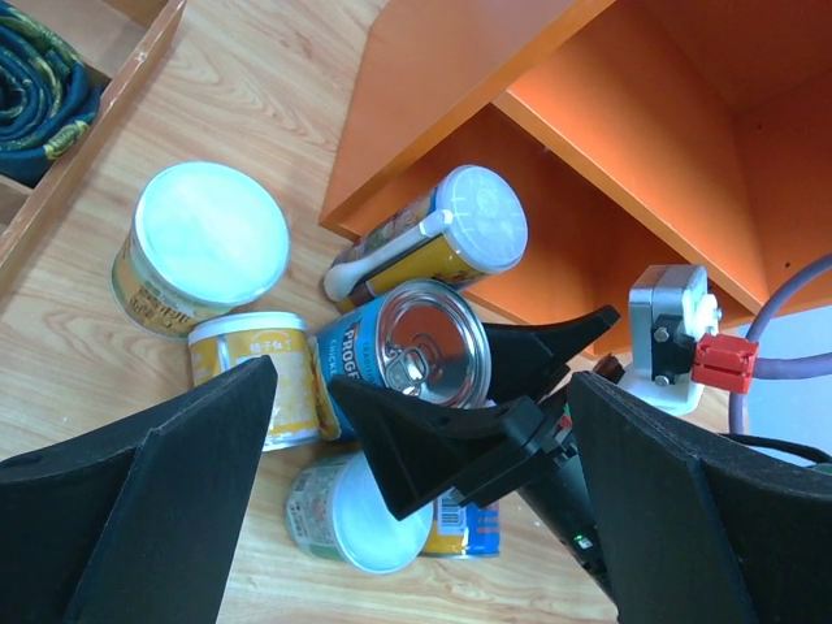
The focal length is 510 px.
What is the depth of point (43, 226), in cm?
26.5
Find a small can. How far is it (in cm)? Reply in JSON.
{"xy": [417, 341], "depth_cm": 28.4}
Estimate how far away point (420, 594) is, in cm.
36.2
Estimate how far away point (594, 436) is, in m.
0.13
